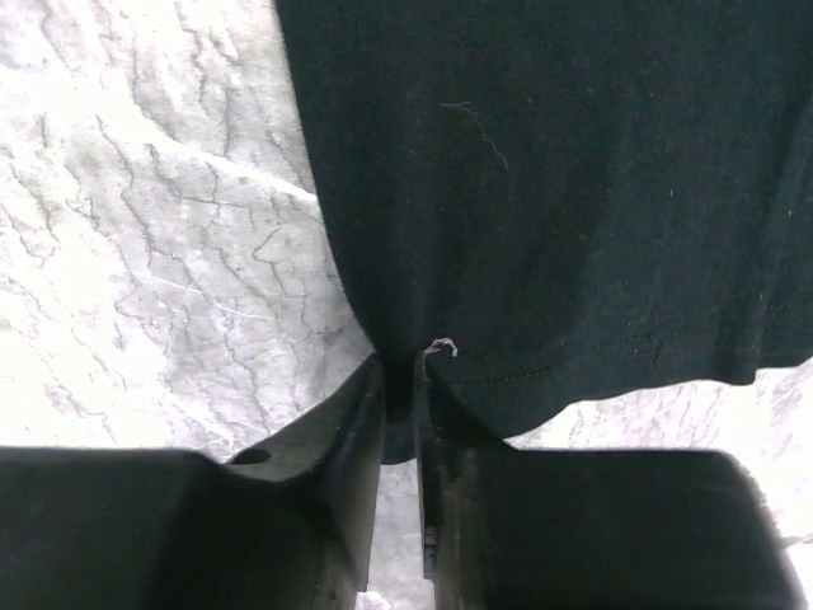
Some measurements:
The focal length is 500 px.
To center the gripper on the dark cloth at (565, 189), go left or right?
right
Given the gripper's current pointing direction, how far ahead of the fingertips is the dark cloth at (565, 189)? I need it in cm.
about 2.6 cm
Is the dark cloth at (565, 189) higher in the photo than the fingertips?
yes
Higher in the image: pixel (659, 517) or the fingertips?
the fingertips
